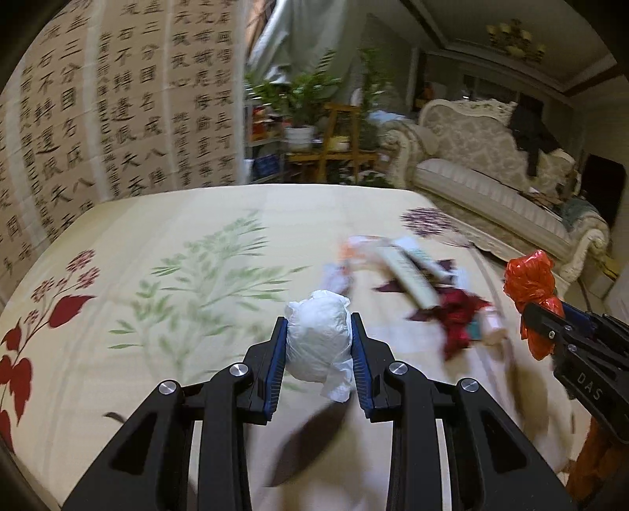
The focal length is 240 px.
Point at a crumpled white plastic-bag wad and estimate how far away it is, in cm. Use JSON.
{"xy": [317, 339], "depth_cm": 10.7}
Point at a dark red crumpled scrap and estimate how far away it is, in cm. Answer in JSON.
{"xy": [460, 315], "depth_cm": 18.6}
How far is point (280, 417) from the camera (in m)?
0.13
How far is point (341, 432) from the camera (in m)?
0.13
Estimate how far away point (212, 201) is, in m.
0.37
